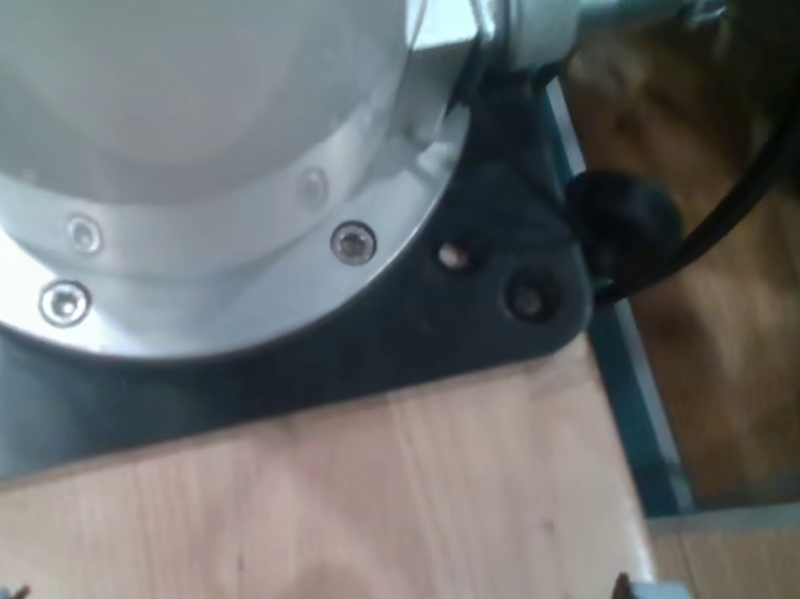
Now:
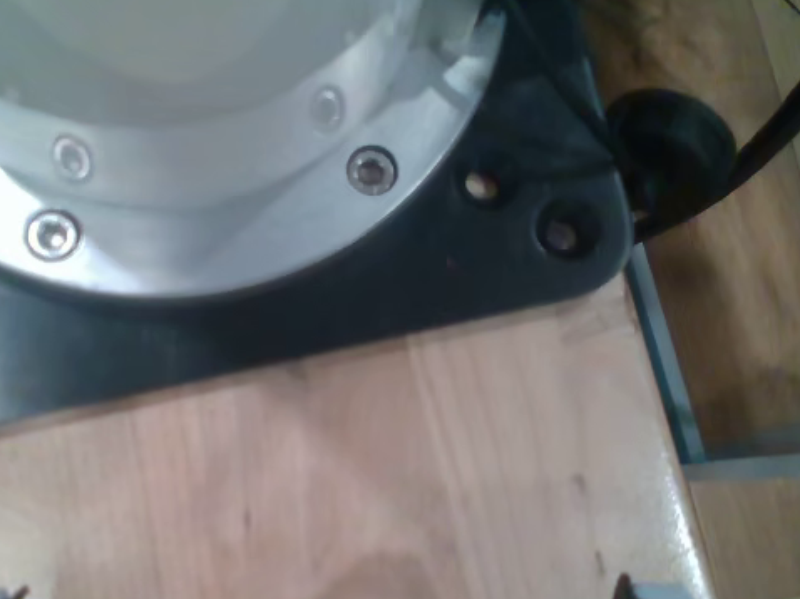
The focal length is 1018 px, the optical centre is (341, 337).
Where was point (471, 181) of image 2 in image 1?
[444, 252]
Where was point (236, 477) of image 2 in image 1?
[230, 525]
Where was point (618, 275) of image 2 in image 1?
[579, 336]
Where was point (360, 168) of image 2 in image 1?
[343, 241]
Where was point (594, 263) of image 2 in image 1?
[557, 326]
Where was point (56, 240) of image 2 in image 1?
[67, 307]
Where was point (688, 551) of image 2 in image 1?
hidden
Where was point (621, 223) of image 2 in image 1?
[581, 290]
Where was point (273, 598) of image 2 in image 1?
out of view
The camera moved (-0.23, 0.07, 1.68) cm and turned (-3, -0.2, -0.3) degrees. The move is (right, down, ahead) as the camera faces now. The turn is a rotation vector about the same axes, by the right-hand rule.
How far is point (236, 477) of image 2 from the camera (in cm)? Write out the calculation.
Match in image 1: (230, 525)
Lens distortion: small
With the camera's turn undone = (230, 525) rotated by (3, 0.2, 0.3) degrees = (234, 470)
Parallax in y = 470 - 477 = -7 px, too small to triangulate
Depth by eye ~ 18.3 cm
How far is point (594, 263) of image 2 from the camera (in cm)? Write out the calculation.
Match in image 1: (557, 326)
Lens distortion: small
With the camera's turn undone = (557, 326) rotated by (3, 0.2, 0.3) degrees = (561, 274)
Parallax in x = 561 - 594 = -33 px
Pixels from centre = 561 - 341 = 220 px
Depth = (focal length * move right - pixels from centre * move ahead) / parallax = (1018 * (-0.23) - 220 * 1.68) / (-33) = (-234.14 - 369.6) / (-33) = -603.74 / (-33) = 18.3 cm
